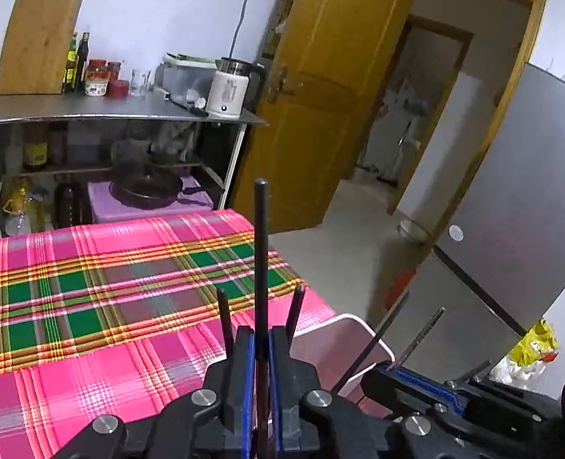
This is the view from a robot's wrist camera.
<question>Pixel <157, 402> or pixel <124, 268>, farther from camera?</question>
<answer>That would be pixel <124, 268>.</answer>
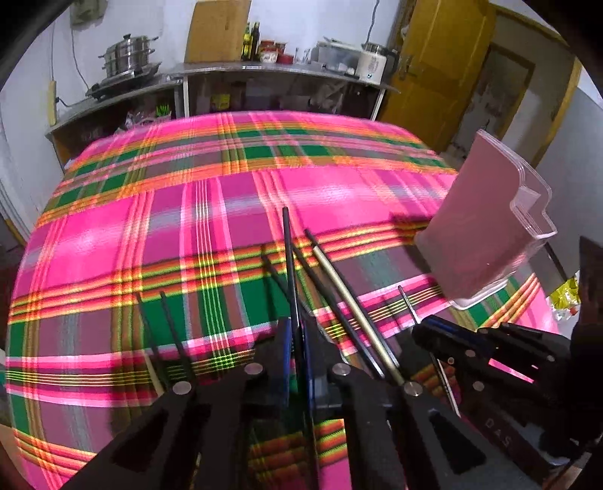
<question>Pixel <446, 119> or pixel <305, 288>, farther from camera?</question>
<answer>That would be pixel <446, 119>.</answer>
